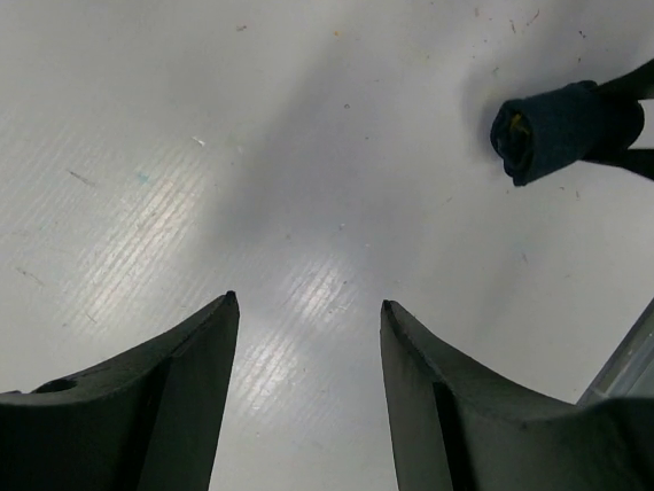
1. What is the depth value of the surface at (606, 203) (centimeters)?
Roughly 32.5 centimeters
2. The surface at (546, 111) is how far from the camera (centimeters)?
Roughly 23.7 centimeters
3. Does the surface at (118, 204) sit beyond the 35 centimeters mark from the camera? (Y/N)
N
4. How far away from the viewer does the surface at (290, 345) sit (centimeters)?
Roughly 29.4 centimeters
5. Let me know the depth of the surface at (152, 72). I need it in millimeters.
Roughly 254 millimeters
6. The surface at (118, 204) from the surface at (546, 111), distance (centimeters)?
Roughly 24.3 centimeters
